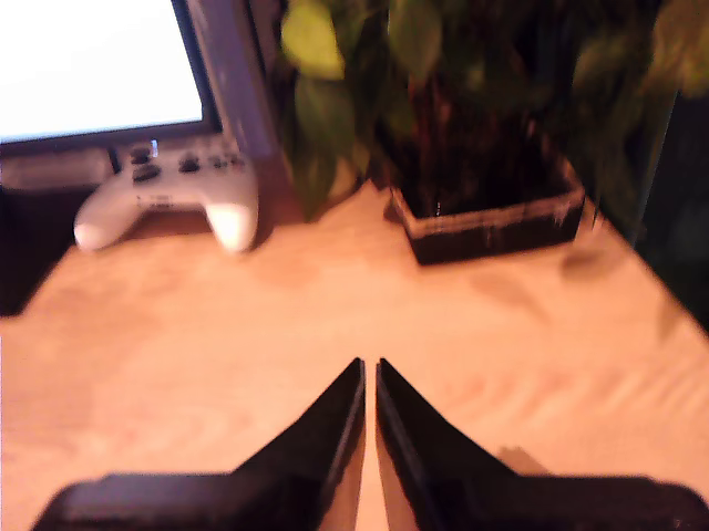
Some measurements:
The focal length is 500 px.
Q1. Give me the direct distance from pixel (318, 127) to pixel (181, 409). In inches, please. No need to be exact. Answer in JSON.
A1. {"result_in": 8}

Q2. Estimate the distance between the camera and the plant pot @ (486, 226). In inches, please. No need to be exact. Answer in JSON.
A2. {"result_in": 13}

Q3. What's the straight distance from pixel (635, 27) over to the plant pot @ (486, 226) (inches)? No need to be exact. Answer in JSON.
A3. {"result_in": 5}

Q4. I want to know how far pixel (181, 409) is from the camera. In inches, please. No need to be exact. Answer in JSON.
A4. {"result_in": 12}

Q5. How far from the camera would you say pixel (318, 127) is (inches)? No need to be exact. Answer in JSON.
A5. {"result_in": 13}

